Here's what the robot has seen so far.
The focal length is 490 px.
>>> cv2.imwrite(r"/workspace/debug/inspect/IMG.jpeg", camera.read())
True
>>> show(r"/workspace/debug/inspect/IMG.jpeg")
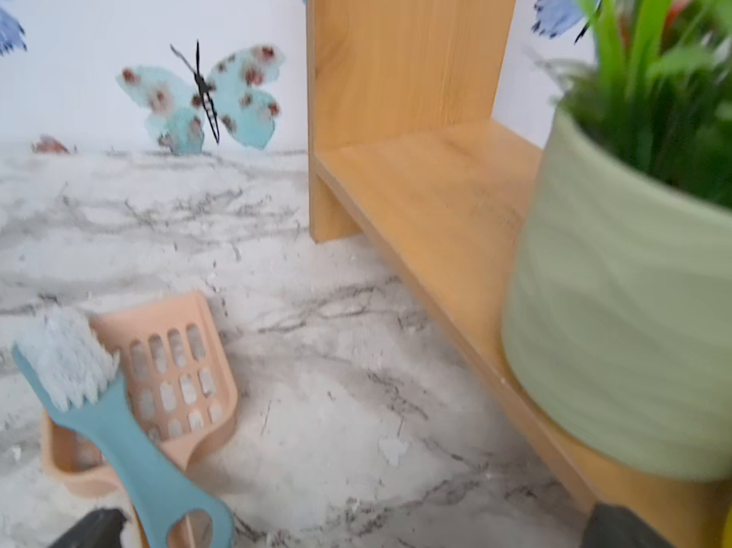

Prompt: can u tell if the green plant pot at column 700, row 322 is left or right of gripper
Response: right

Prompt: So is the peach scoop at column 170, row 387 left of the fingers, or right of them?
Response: left

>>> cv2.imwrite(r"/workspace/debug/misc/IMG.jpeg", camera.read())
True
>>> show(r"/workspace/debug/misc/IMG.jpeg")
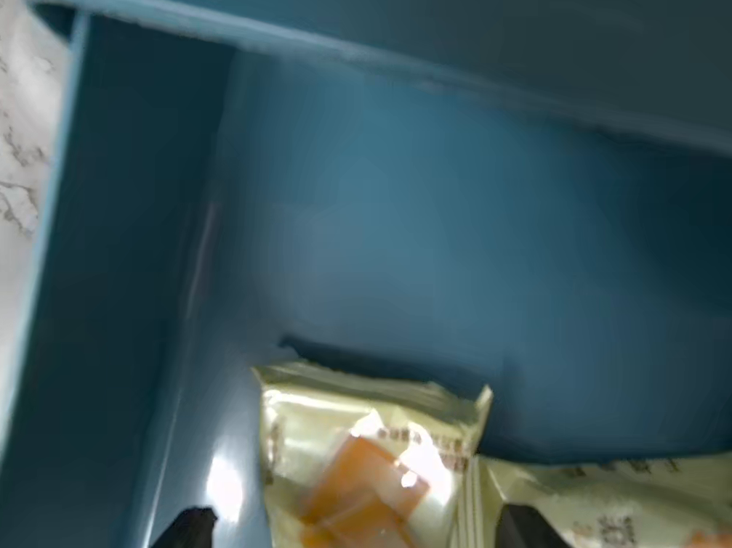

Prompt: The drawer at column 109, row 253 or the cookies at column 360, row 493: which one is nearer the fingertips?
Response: the cookies

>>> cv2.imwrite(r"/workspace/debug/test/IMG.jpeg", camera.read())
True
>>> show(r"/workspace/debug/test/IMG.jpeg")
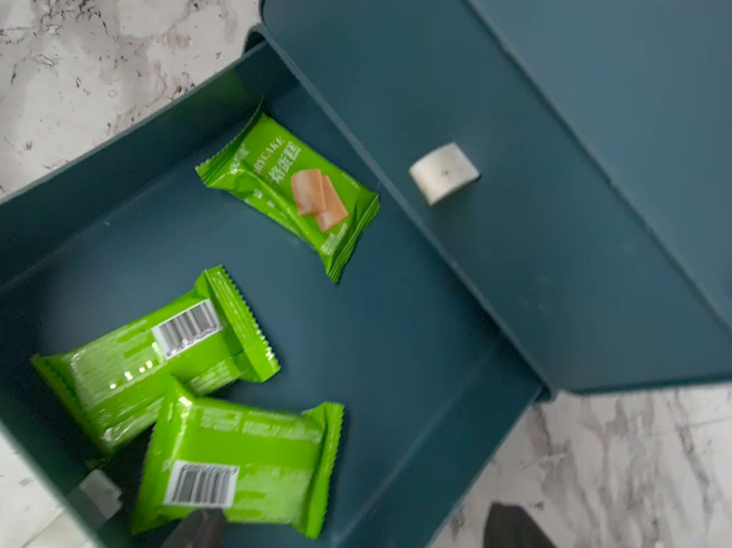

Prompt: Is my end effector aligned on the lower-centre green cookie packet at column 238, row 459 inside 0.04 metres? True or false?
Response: false

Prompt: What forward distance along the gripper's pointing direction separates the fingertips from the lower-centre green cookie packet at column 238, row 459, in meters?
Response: 0.079 metres

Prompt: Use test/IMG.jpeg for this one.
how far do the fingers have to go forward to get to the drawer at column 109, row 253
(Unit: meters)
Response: 0.134 metres

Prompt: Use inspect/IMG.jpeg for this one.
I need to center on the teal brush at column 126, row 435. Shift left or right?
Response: left

